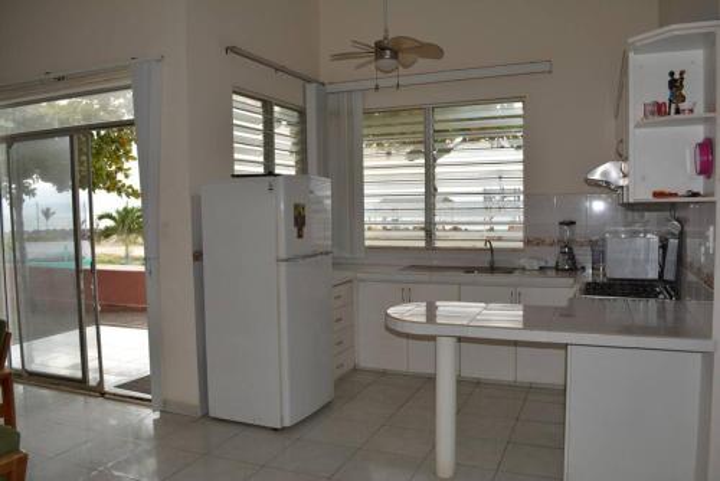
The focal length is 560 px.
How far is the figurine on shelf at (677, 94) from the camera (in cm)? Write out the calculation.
Edges: (673, 70), (674, 114)
Real span ≈ 19.2 cm
Span in the image = √((674 - 673)² + (114 - 70)²) = 44 px
Distance from the camera = focal length × real span / span in the image = 560 × 19.2 / 44 = 244.4 cm
